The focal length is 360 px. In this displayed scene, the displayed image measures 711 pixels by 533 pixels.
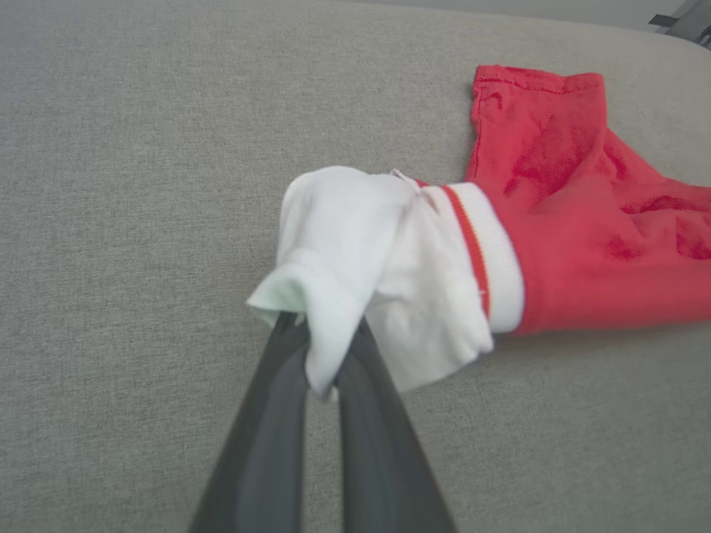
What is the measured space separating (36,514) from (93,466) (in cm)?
2.9

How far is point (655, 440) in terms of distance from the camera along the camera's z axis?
9.55 inches

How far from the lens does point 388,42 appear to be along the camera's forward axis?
319mm

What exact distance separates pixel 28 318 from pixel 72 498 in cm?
8.8

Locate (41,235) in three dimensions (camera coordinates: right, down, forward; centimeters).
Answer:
(-17.1, -1.7, 17.4)

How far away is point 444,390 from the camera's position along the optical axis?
0.211m

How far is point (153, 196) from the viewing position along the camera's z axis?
199 mm

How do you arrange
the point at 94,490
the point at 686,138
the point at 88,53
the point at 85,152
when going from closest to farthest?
the point at 94,490 → the point at 85,152 → the point at 88,53 → the point at 686,138

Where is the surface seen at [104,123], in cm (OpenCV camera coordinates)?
(-16.1, -9.2, 20.9)

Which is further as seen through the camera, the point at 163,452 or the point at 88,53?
the point at 88,53

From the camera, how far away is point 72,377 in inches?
6.19

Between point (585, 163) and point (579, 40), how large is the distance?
0.831ft

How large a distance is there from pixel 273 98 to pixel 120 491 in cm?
25.2

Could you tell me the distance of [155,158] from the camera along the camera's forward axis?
0.209 m

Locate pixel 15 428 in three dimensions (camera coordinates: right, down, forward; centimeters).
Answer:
(-15.5, 7.6, 14.4)

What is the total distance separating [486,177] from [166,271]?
0.216m

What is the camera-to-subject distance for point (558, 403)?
230mm

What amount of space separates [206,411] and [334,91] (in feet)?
0.769

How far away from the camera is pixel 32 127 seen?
196 mm

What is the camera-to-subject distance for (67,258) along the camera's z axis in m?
0.174

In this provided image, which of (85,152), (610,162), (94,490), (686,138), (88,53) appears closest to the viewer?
(94,490)

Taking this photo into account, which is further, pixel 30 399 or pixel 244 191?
pixel 244 191

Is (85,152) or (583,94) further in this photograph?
(583,94)
